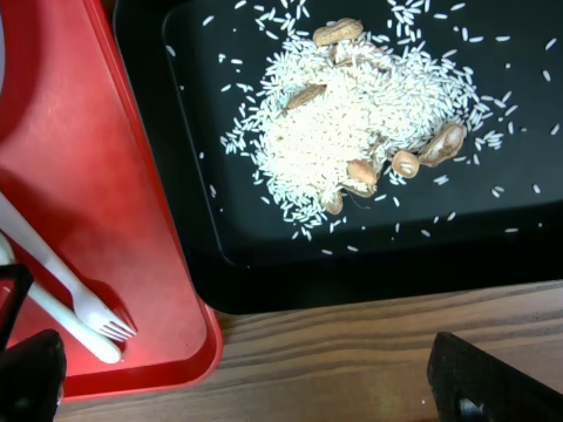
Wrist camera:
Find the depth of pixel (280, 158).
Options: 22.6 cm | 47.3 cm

22.6 cm

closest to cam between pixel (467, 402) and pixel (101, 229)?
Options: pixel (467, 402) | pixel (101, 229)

pixel (467, 402)

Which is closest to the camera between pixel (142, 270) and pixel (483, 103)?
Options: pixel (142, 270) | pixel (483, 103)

pixel (483, 103)

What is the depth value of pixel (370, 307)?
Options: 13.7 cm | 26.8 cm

26.8 cm

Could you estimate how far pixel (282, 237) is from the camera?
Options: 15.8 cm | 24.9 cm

24.9 cm

